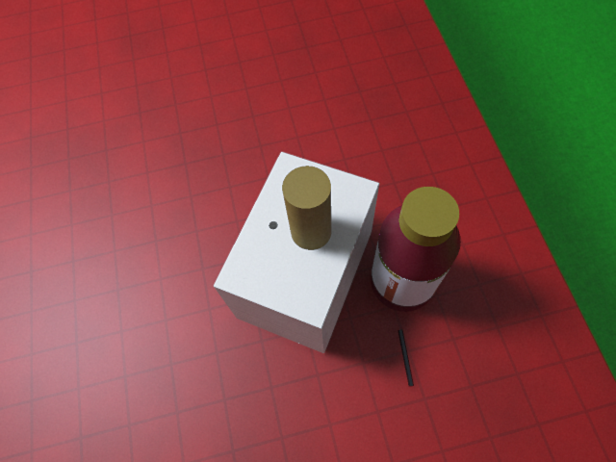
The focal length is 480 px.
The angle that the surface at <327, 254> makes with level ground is 0 degrees.
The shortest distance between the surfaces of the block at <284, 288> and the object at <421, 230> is 11 mm.
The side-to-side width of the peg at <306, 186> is 25 mm.
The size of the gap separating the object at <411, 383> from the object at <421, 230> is 14 mm.
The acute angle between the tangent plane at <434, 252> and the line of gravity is 26 degrees.
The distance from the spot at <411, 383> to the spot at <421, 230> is 127 mm.
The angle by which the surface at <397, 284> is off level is 90 degrees.
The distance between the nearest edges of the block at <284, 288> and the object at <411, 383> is 43 mm.
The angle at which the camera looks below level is 65 degrees.
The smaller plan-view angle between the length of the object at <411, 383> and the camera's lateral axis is 83 degrees.
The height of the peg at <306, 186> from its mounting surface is 55 mm.
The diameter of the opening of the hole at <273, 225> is 6 mm.
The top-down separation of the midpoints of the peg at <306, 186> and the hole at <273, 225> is 24 mm.
